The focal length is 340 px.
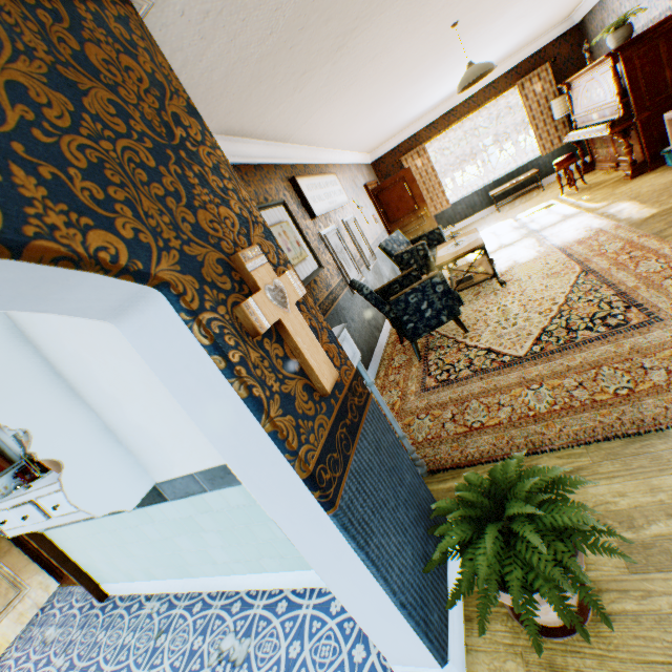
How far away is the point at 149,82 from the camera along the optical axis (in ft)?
3.83

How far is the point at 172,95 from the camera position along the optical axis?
1.25 m

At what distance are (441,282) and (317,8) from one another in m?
2.60

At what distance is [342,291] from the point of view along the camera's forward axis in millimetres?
4691

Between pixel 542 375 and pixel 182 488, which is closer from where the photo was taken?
pixel 182 488

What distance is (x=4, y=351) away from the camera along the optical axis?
182cm

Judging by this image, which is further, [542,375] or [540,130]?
[540,130]

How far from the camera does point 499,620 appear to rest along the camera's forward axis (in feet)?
5.22

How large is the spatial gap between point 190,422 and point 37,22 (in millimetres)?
1626

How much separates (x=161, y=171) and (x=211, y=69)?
1.76 meters

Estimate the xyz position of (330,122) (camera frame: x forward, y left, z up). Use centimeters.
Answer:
(482, 8, 307)

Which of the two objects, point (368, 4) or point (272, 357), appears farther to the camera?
point (368, 4)

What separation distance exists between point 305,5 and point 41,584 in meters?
6.35

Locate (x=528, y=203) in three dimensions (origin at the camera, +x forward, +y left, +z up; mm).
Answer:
(8406, -4820, 3323)

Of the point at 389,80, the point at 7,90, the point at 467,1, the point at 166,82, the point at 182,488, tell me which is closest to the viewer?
the point at 7,90

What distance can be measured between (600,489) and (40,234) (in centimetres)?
259

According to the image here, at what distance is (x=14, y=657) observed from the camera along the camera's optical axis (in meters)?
3.35

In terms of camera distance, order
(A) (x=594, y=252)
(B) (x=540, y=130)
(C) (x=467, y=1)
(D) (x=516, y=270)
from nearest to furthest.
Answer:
(C) (x=467, y=1) < (A) (x=594, y=252) < (D) (x=516, y=270) < (B) (x=540, y=130)

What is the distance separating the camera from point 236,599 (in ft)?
8.26

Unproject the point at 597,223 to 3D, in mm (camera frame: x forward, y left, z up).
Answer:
(4961, -3868, 1667)

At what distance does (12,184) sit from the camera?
0.68 metres

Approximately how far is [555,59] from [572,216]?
5247mm

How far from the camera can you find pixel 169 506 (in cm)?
233
